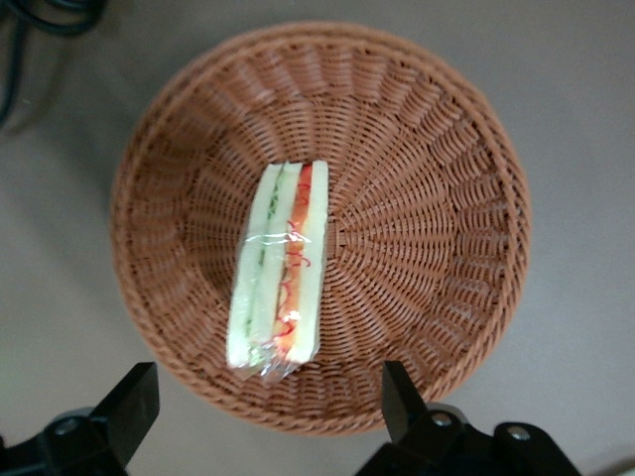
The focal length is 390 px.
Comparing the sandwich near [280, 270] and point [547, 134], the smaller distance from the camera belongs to the sandwich near [280, 270].
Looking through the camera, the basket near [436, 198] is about 297 mm away.
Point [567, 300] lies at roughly 328 mm from the camera.
